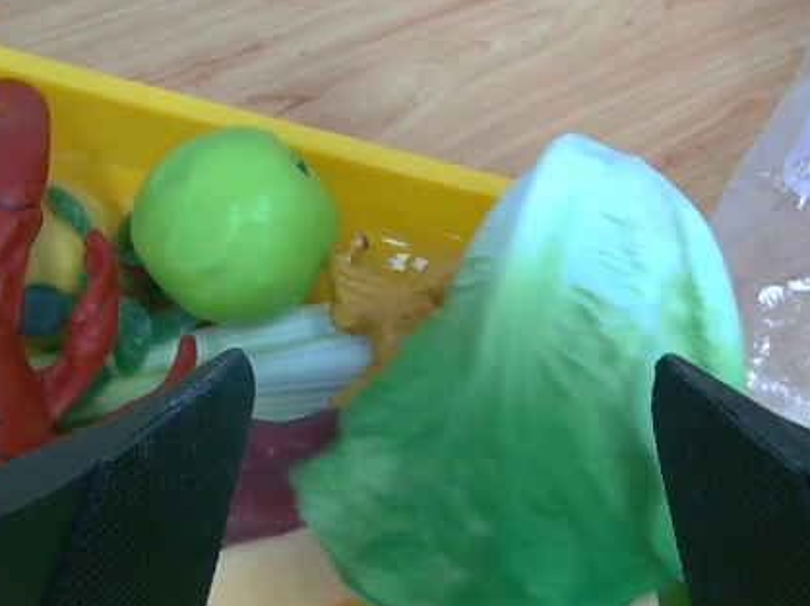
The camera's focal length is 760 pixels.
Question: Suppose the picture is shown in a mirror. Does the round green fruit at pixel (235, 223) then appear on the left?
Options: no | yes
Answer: no

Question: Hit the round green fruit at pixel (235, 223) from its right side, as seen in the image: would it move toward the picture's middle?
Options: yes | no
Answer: no

